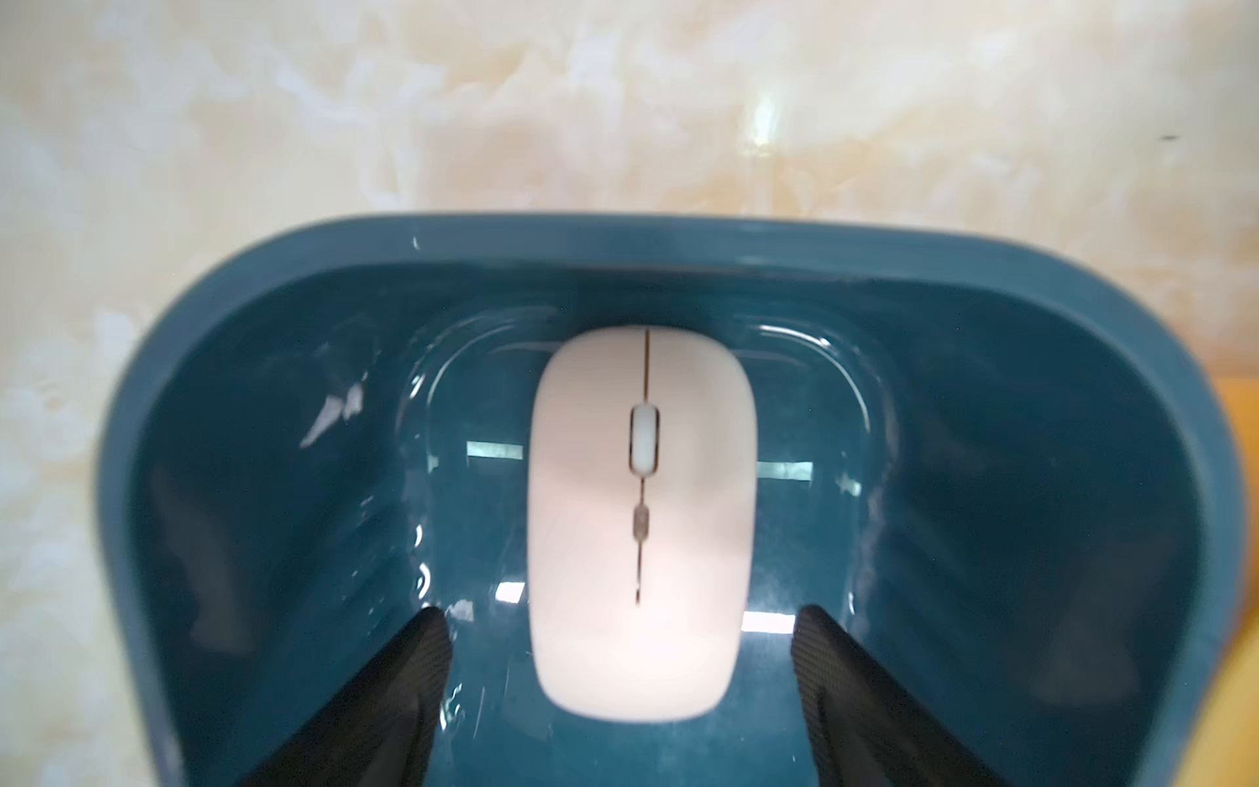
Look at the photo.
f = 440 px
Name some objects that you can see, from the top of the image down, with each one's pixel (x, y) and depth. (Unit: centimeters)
- white computer mouse: [642, 466], 10.1 cm
- blue plastic bin: [1002, 475], 8.7 cm

